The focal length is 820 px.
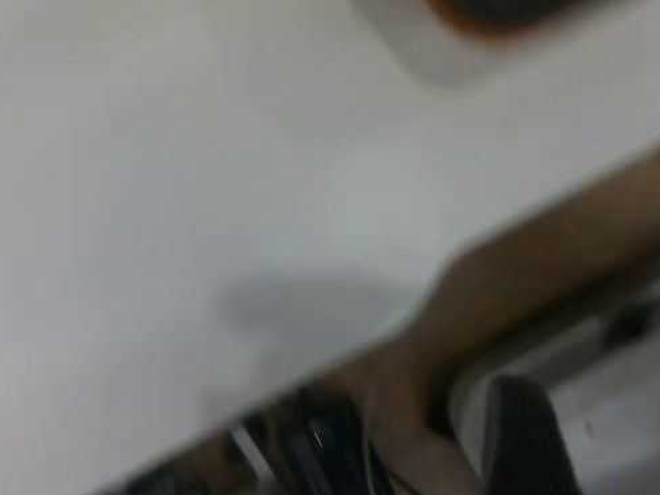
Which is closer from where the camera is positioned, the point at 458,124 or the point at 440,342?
the point at 458,124

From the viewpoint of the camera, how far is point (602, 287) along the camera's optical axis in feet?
4.54

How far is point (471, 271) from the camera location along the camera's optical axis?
1373 millimetres

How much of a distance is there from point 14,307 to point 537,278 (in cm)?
104.2

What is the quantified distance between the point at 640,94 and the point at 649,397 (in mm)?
563

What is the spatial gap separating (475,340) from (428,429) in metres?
0.17

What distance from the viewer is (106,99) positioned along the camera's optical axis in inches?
19.12

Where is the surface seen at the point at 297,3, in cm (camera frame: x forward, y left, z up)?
(48.8, 1.9, 14.4)

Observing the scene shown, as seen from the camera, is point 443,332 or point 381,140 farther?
point 443,332

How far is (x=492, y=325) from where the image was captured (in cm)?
137.7

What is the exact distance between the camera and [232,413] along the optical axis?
0.48m

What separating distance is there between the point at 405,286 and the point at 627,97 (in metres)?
0.18

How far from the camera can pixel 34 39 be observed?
1.593 ft

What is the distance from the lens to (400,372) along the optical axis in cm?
136.9

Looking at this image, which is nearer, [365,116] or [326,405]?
[365,116]

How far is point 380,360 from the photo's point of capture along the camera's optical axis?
136.7cm

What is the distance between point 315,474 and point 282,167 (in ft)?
2.89

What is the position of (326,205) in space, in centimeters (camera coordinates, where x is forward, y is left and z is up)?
(48.7, 0.2, 2.5)

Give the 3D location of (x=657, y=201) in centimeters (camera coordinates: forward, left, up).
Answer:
(138.5, -56.1, 7.8)

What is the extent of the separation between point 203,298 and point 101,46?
0.16m

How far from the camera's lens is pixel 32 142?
485 mm
